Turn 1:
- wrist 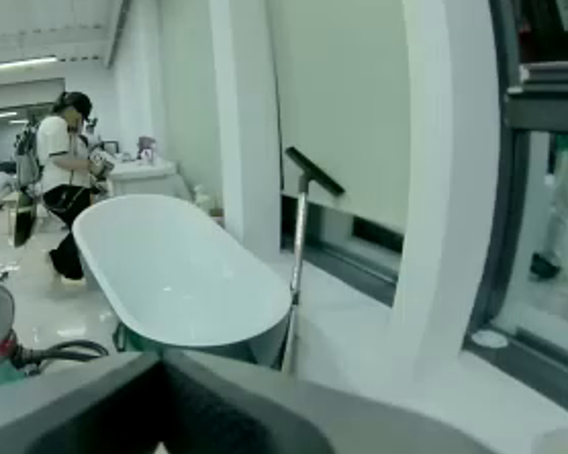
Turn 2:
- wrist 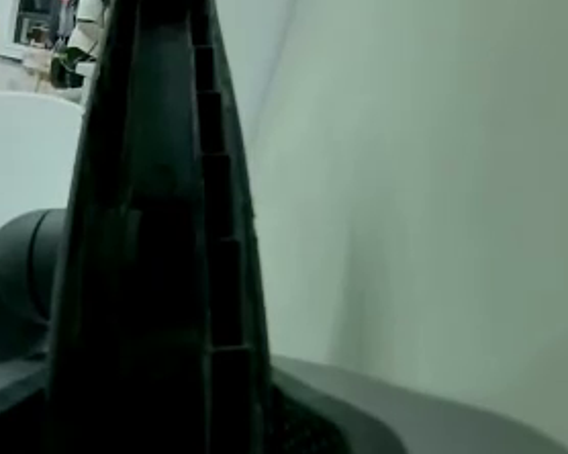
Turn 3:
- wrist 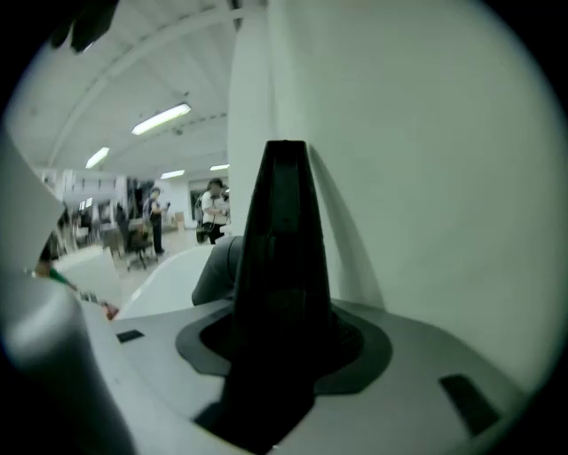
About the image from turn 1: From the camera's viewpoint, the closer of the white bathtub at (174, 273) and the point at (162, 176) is the white bathtub at (174, 273).
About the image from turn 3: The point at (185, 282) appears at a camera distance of 2.8ft.
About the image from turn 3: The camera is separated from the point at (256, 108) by 1.2ft.
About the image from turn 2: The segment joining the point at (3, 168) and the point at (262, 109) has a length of 3.0ft.
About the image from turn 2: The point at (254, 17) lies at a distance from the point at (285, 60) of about 0.2ft.
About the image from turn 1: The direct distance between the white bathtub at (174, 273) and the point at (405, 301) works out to 3.9ft.
